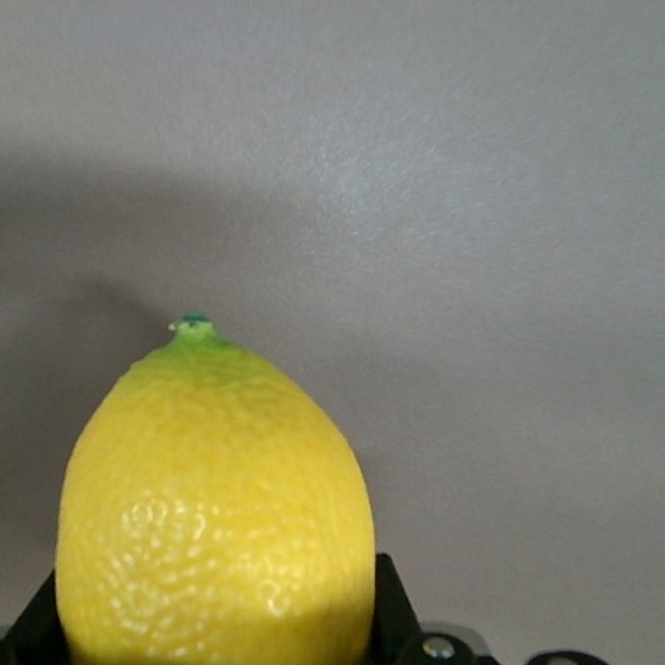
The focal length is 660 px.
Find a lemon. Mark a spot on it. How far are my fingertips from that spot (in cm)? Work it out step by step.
Where the fingertips would meet: at (227, 579), depth ~ 16.4 cm
Lemon: at (216, 550), depth ~ 11.4 cm
Forward = object depth - fingertip depth = 11.4 - 16.4 = -5.0 cm
Right of the fingertips ~ 0.1 cm
Down from the fingertips ~ -2.3 cm
Distance = sqrt(forward**2 + right**2 + down**2) = sqrt((-5.0)**2 + 0.1**2 + (-2.3)**2) = 5.5 cm
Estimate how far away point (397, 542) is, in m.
0.218
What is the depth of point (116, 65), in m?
0.182
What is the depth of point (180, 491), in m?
0.118
